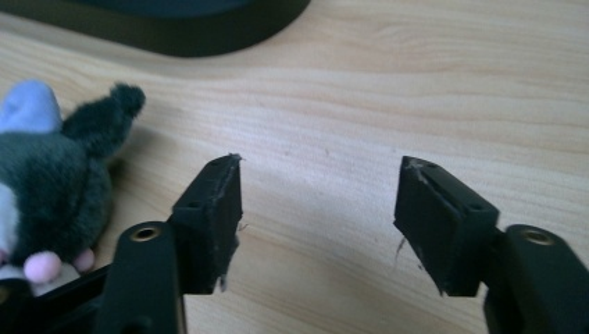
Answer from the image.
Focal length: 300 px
Taking depth into account, pixel x=341, y=31 and pixel x=389, y=144 are 3.2 inches apart.
Between pixel x=99, y=35 and pixel x=163, y=196, the distance is 4.9 inches.
Measured from the camera, pixel x=339, y=167 is 5.9 inches away.
Along the camera's viewing axis, pixel x=221, y=227 is 3.1 inches out.
The depth at pixel x=341, y=31 is 7.3 inches.
The depth of pixel x=163, y=196 is 5.8 inches.
The camera is separated from pixel x=389, y=144 by 6.1 inches.
The depth at pixel x=479, y=24 is 7.2 inches.
